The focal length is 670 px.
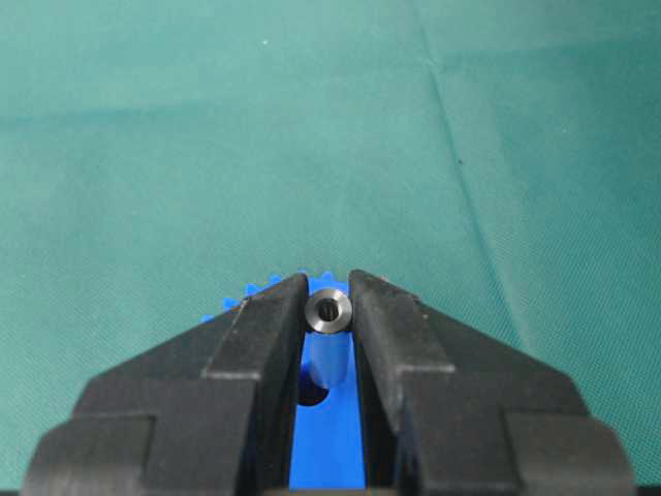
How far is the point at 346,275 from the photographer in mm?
243

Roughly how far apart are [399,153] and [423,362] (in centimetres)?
18.5

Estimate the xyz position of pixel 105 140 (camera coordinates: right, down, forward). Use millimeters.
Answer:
(-92, -49, 279)

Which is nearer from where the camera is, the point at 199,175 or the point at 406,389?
the point at 406,389

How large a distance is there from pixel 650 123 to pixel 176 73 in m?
0.196

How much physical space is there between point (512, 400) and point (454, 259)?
0.165 metres

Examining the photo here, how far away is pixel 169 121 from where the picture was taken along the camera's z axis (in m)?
0.280

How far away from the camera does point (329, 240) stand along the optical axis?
250 mm

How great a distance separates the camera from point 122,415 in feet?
0.250

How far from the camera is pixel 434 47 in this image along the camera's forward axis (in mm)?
287

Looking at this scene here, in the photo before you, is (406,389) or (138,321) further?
(138,321)

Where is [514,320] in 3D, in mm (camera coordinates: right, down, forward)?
(65, 22, 231)

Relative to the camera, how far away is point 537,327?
0.230 metres

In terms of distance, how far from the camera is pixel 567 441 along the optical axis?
0.240ft

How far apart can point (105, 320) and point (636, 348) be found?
18.5 centimetres

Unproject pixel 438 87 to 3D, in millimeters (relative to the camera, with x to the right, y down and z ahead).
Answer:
(46, -70, 277)

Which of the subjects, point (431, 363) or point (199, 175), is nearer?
point (431, 363)

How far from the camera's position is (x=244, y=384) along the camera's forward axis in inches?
3.25

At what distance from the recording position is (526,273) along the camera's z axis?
239 mm

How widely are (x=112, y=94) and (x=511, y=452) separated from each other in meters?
0.261

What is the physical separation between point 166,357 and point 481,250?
0.563 ft
